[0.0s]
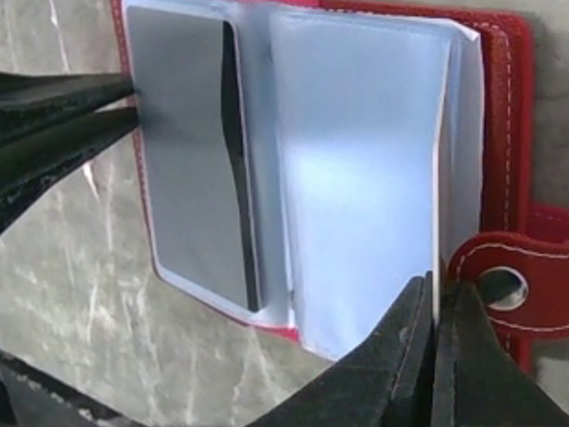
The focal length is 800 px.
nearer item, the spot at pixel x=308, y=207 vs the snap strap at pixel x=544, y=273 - the snap strap at pixel x=544, y=273
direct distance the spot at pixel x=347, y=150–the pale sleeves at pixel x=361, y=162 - 0.2 in
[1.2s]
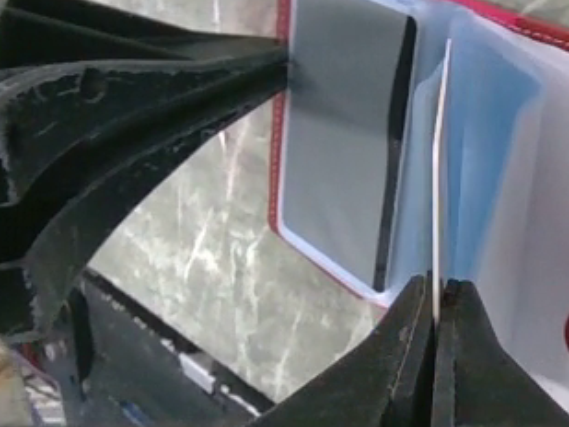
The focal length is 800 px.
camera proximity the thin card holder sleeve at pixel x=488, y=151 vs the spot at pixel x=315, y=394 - the spot at pixel x=315, y=394
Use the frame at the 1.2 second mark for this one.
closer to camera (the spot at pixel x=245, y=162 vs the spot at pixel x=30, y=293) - the spot at pixel x=30, y=293
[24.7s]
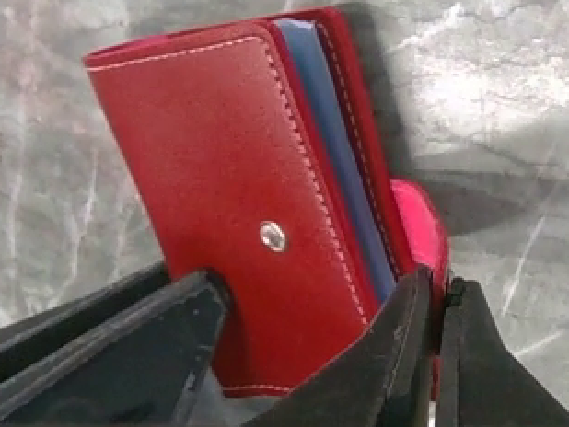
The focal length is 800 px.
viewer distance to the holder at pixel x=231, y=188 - 7.9 in
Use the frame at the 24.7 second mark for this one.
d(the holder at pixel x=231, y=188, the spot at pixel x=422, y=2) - 2.6 in
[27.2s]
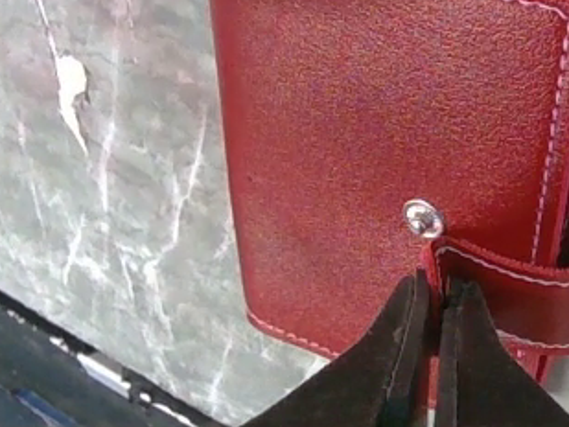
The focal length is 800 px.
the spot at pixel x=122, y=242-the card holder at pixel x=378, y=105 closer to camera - the card holder at pixel x=378, y=105
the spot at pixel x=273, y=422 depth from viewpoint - 3.3 in
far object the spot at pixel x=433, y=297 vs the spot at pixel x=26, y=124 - the spot at pixel x=26, y=124
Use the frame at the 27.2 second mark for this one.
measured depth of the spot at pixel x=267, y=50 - 5.7 in
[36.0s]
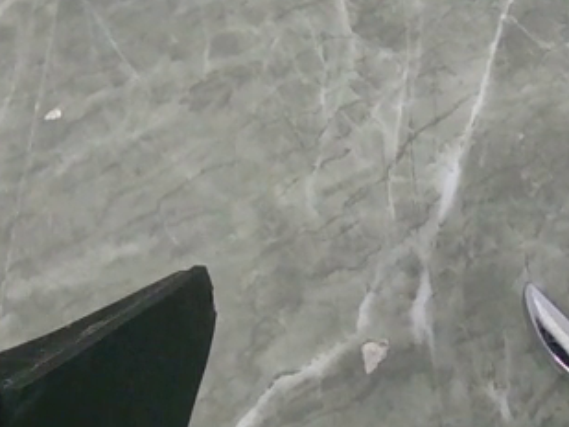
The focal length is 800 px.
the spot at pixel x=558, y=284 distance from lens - 8.5 in
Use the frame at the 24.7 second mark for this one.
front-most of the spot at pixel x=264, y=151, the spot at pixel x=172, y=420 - the spot at pixel x=264, y=151
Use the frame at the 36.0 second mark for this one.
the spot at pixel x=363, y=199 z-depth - 9.5 in
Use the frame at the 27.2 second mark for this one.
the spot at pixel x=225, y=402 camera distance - 11.2 in
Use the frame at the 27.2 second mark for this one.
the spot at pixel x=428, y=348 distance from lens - 4.5 in
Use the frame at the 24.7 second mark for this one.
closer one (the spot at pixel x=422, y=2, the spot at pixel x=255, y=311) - the spot at pixel x=422, y=2
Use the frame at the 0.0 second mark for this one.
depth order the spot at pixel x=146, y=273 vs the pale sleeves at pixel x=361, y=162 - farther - the spot at pixel x=146, y=273
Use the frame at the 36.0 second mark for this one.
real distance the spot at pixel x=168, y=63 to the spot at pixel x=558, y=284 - 5.9 in
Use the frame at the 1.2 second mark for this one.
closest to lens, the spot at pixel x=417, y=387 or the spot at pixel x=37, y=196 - the spot at pixel x=417, y=387
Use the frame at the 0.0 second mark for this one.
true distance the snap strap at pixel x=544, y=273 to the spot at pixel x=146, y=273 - 7.7 in
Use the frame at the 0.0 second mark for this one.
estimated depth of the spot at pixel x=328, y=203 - 8.3 in
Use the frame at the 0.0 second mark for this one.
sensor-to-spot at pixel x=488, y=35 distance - 6.3 in
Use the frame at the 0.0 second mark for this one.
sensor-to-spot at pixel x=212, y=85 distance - 8.9 in
